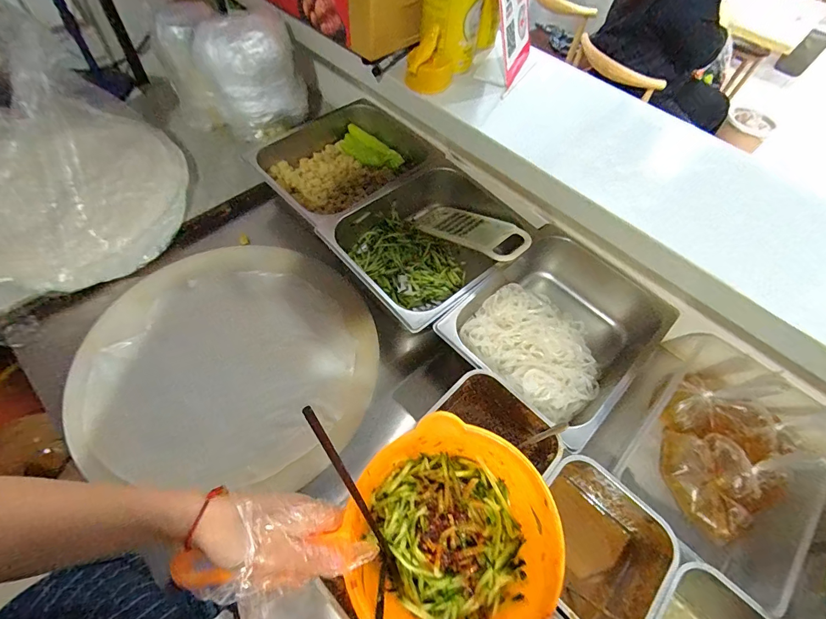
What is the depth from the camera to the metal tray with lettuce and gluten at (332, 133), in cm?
84.9
